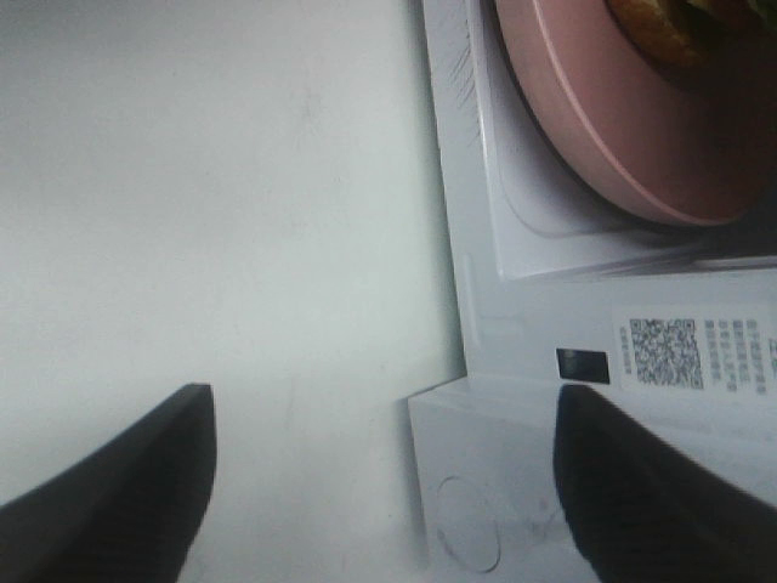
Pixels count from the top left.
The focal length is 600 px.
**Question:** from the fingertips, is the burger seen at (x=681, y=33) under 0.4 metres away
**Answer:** Yes

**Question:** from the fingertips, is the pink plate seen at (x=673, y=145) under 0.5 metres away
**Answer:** Yes

